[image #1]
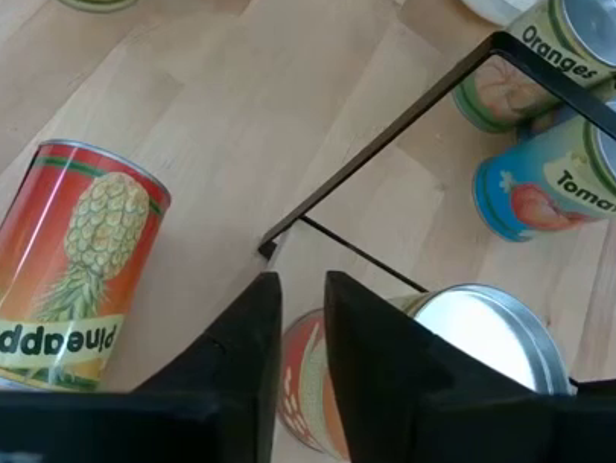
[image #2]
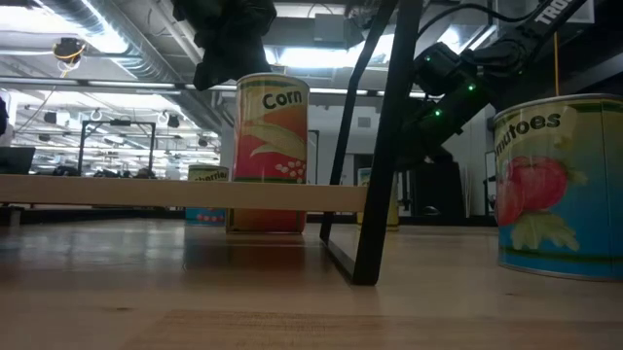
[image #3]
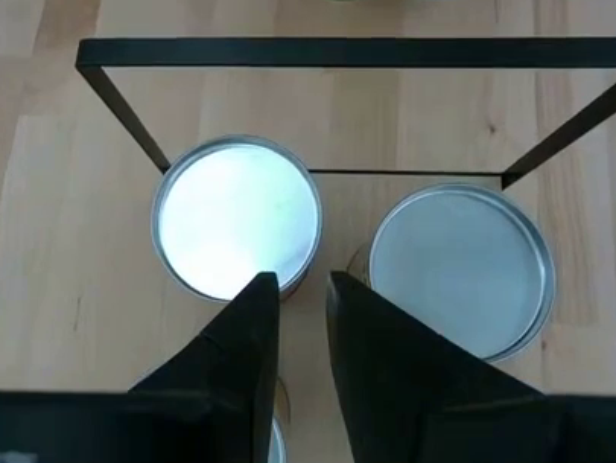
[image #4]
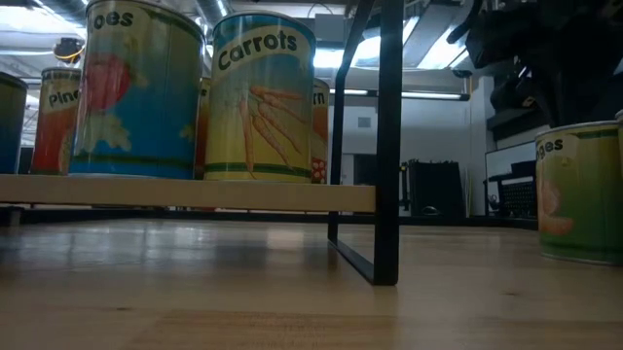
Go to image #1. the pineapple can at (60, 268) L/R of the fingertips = left
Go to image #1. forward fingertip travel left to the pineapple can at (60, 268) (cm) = 7.6
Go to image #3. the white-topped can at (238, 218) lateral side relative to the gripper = left
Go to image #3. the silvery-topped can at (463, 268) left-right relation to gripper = right
